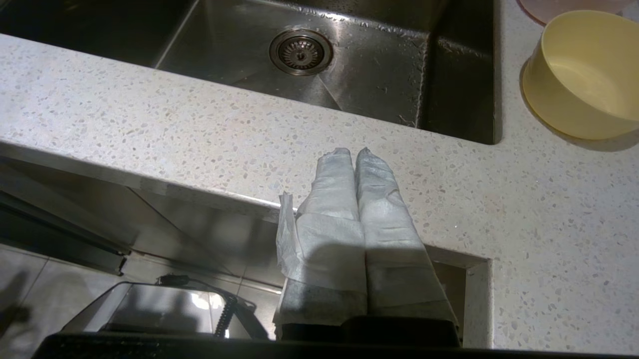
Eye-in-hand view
The photo places the yellow-green bowl @ (583,75) at a depth of thirty-one centimetres.
The distance of the point at (403,120) from the point at (229,174) is about thirty-seven centimetres.
Between the yellow-green bowl @ (583,75) and the point at (274,178), the distance is thirty-one centimetres.
